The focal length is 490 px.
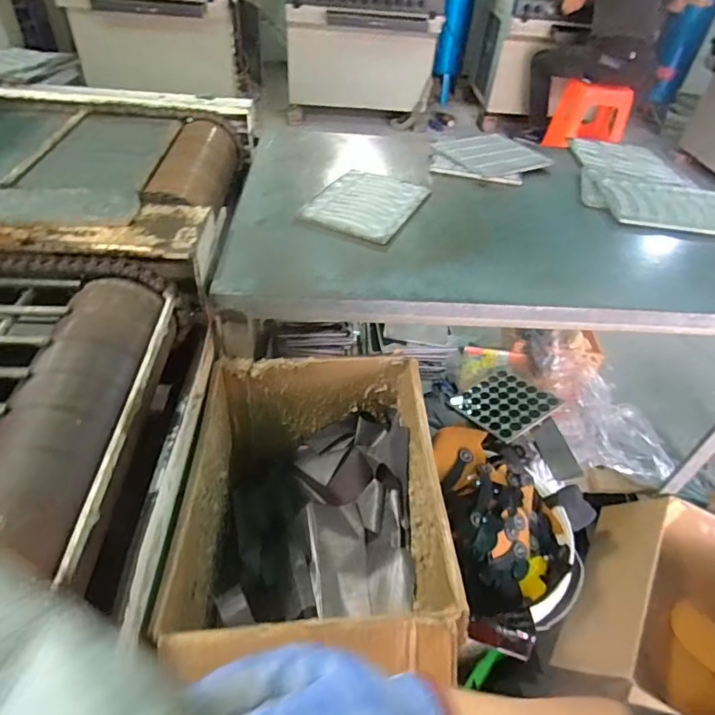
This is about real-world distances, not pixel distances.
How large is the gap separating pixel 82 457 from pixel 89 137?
681 mm

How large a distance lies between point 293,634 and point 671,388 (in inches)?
73.00

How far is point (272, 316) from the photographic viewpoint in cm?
65.5

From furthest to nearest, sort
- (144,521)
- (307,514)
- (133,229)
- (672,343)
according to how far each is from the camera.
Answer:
(672,343) → (307,514) → (133,229) → (144,521)

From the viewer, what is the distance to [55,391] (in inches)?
17.72

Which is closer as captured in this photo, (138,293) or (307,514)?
(138,293)

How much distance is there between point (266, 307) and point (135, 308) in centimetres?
16.2

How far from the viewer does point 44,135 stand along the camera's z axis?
0.86m

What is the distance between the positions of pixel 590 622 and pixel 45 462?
1.03 m

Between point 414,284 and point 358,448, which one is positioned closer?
point 414,284

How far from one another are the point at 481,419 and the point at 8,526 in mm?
930

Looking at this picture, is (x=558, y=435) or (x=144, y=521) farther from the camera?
(x=558, y=435)

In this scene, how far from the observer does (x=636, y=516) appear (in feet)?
3.29

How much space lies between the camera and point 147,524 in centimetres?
47.7

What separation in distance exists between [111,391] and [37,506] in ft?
0.43

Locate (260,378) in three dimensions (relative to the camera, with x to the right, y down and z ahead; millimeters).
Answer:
(-147, 31, 737)

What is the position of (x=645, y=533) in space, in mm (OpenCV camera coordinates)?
(583, 356, 986)

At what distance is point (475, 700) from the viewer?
10.19 inches

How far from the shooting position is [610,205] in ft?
2.88

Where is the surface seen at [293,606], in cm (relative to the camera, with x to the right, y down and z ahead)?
(-8.7, 34.0, 66.6)

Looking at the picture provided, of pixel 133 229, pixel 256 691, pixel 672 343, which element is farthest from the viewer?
pixel 672 343

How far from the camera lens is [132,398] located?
0.49m

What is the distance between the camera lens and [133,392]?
0.49m
